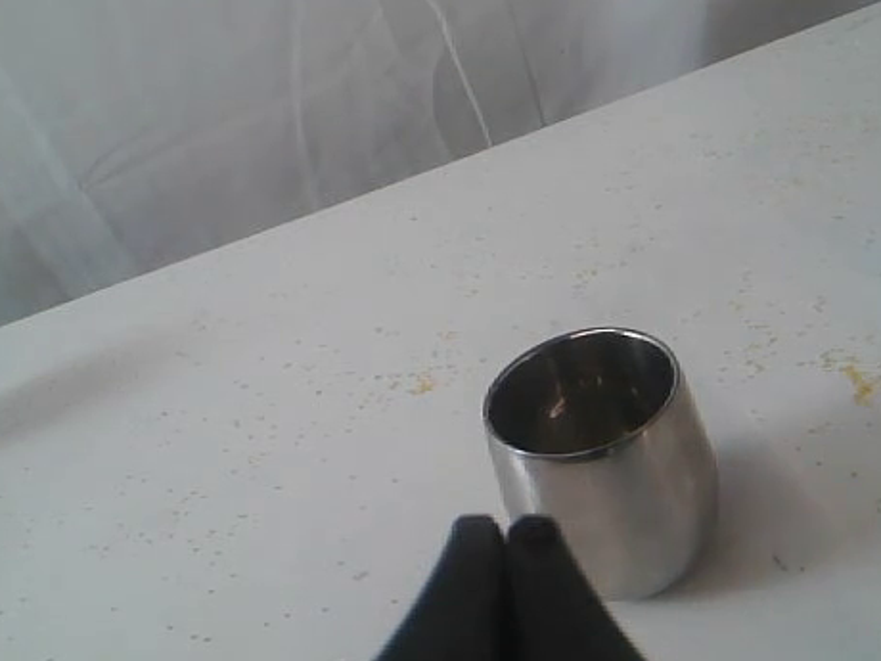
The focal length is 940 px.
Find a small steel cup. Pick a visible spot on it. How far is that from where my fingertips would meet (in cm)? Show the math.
Where the fingertips would meet: pixel (504, 584), depth ~ 12.0 cm
Small steel cup: pixel (604, 458), depth ~ 28.7 cm
Ahead = object depth - fingertip depth = 28.7 - 12.0 = 16.7 cm
Right of the fingertips ~ 3.3 cm
Down from the fingertips ~ 0.6 cm
Total distance = sqrt(ahead**2 + right**2 + down**2) = sqrt(16.7**2 + 3.3**2 + 0.6**2) = 17.0 cm
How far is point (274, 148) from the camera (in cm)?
78.3
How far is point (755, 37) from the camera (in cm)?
78.8
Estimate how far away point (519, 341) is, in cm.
48.2
